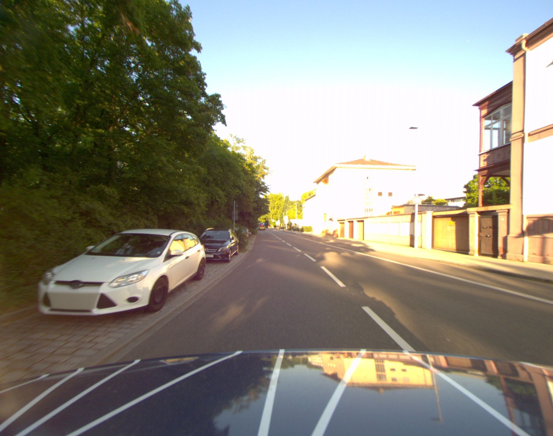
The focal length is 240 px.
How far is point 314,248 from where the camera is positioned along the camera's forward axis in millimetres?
17759

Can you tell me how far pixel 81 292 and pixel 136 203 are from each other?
671 centimetres

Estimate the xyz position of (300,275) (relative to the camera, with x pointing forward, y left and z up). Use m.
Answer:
(8.16, -0.83, -1.97)

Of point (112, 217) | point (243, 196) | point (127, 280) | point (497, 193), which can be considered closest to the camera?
point (127, 280)

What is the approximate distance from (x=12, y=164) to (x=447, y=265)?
15659 millimetres

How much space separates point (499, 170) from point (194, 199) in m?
14.4

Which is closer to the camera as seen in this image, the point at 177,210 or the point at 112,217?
the point at 112,217

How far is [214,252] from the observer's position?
10.1 metres

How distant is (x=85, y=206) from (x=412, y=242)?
18926 millimetres

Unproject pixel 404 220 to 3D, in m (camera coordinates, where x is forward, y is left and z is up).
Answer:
(18.55, -10.05, -0.25)

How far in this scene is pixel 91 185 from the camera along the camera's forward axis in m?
9.42

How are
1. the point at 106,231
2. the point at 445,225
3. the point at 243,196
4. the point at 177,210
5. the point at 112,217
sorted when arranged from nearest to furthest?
the point at 106,231 < the point at 112,217 < the point at 177,210 < the point at 445,225 < the point at 243,196

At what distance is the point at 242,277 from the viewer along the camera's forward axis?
810cm

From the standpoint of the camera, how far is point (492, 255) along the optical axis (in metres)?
11.5

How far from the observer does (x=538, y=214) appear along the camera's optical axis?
9.54 m

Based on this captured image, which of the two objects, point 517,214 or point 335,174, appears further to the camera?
point 335,174

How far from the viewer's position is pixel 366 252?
52.6 feet

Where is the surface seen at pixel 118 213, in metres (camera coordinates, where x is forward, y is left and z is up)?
(9.12, 5.86, 0.14)

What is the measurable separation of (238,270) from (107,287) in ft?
19.9

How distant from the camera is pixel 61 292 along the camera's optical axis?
11.7 feet

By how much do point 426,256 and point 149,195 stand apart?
14540 mm

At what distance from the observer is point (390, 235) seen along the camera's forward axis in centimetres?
2079

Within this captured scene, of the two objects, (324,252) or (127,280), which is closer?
(127,280)
